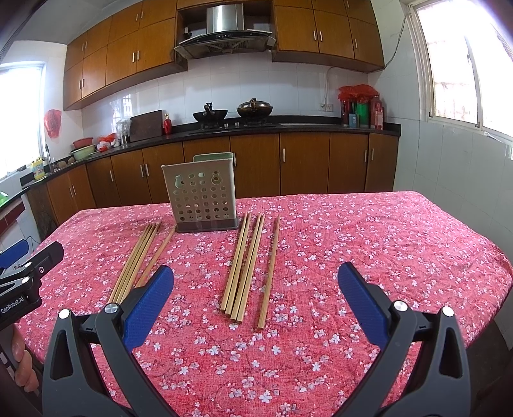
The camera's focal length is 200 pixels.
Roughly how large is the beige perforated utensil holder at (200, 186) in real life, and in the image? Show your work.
Real size ≈ 15.3 cm
Edges: (197, 155), (202, 230)
Size in the image = √((202 − 197)² + (230 − 155)²) = 75 px
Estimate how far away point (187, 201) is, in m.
0.357
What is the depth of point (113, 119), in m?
1.741
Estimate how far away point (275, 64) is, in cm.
162.5
